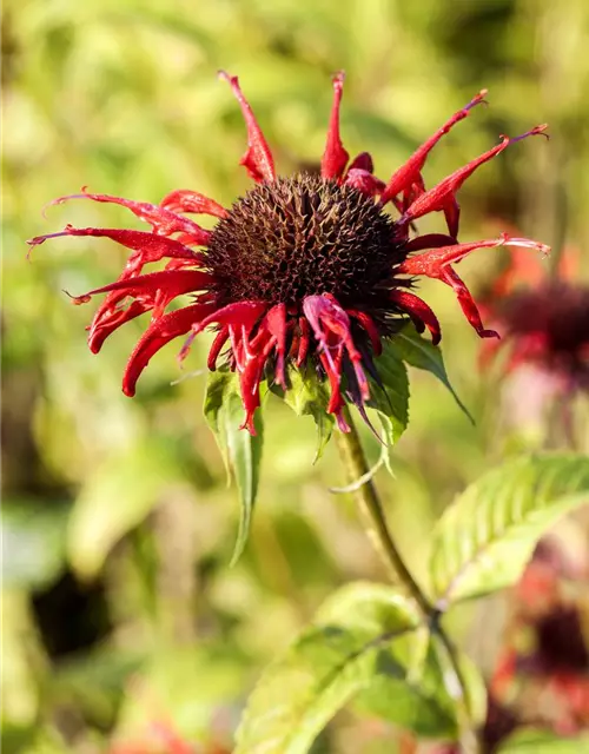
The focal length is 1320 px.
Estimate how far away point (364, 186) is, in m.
0.173
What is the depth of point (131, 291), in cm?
16.4
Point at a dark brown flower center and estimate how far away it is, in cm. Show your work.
Location: (304, 244)
Edges: (210, 244), (401, 246)
Apparent size = sqrt((401 - 210)^2 + (246 - 244)^2) = 191 px
Physical size ≈ 2.4 cm
Depth = focal length * physical size / apparent size = 1320 * 2.4 / 191 = 16.6 cm
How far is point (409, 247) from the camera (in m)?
0.166
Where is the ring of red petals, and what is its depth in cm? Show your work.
Location: (269, 319)
Edges: (74, 302), (541, 245)
Apparent size = sqrt((541 - 74)^2 + (302 - 245)^2) = 470 px
Physical size ≈ 5.8 cm
Depth = focal length * physical size / apparent size = 1320 * 5.8 / 470 = 16.3 cm
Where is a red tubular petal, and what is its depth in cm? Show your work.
Location: (131, 242)
Edges: (32, 238), (199, 257)
Apparent size = sqrt((199 - 32)^2 + (257 - 238)^2) = 168 px
Physical size ≈ 2.1 cm
Depth = focal length * physical size / apparent size = 1320 * 2.1 / 168 = 16.5 cm
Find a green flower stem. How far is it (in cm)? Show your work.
Location: (395, 557)
Edges: (345, 411), (477, 748)
Apparent size = sqrt((477 - 345)^2 + (748 - 411)^2) = 362 px
Physical size ≈ 4.5 cm
Depth = focal length * physical size / apparent size = 1320 * 4.5 / 362 = 16.4 cm
